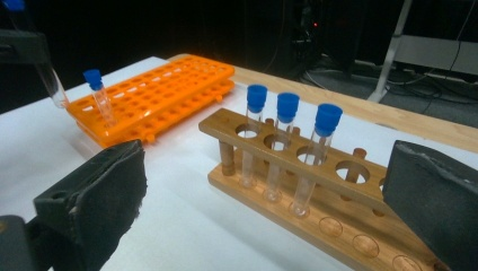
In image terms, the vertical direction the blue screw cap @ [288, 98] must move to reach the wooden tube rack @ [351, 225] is down.
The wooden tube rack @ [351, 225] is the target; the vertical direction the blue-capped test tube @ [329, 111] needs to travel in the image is down.
